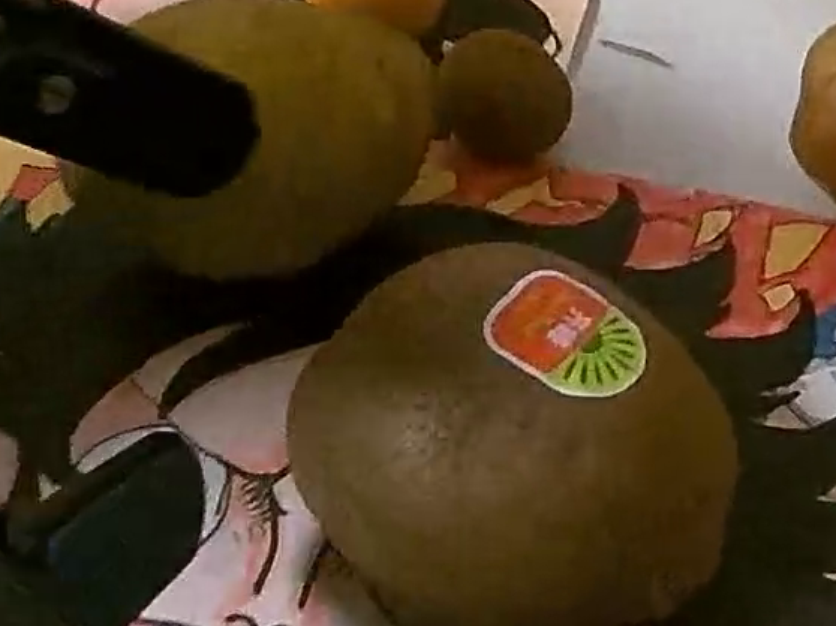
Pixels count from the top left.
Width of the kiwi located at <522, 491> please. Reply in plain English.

Somewhere near 5.5 cm.

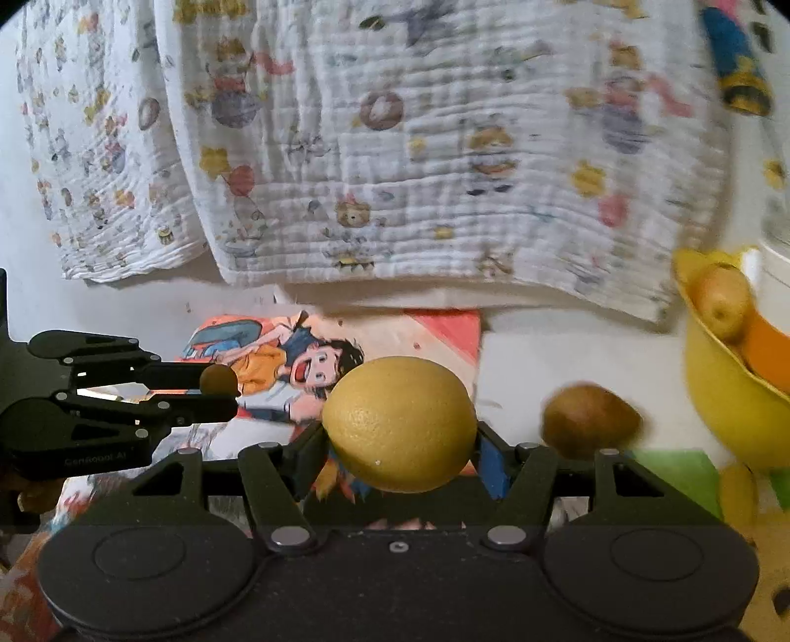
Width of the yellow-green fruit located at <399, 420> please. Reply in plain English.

Somewhere near 5.0 cm.

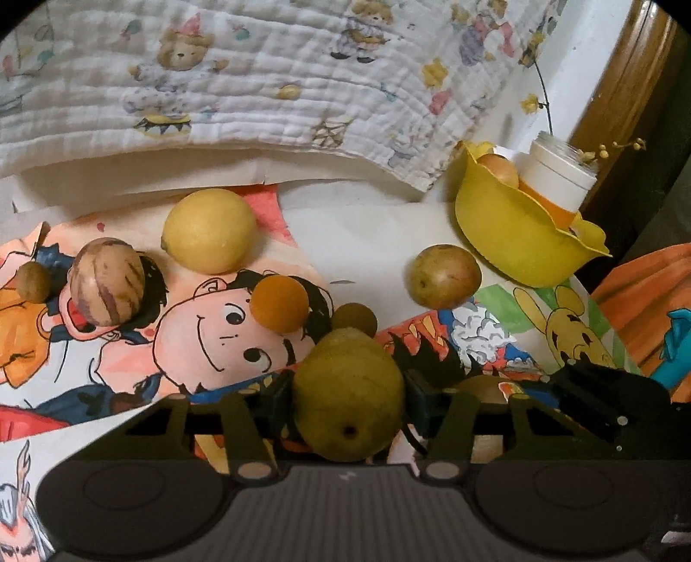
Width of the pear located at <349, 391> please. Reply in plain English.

Somewhere near 5.0 cm.

